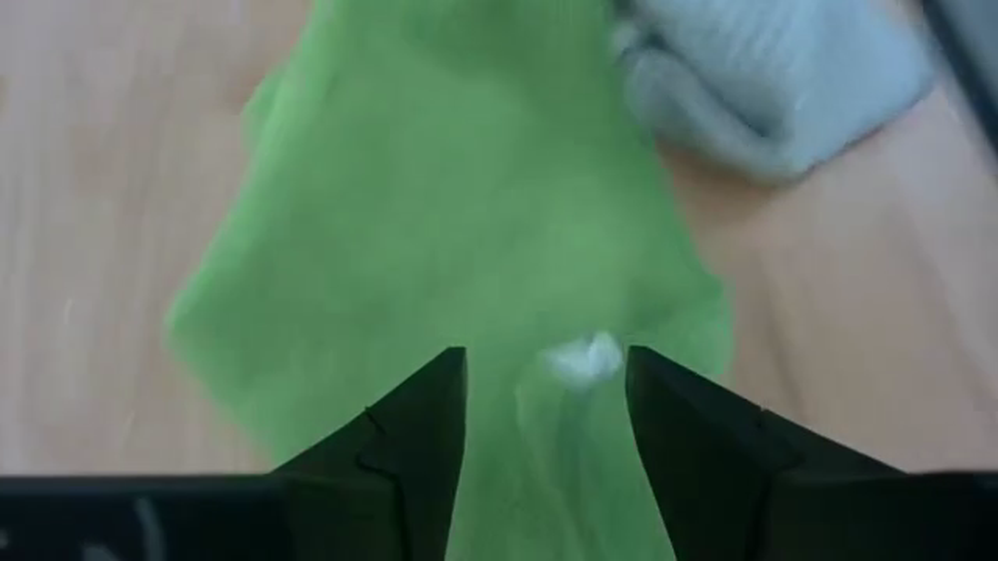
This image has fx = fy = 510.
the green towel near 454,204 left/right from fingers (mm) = left 26
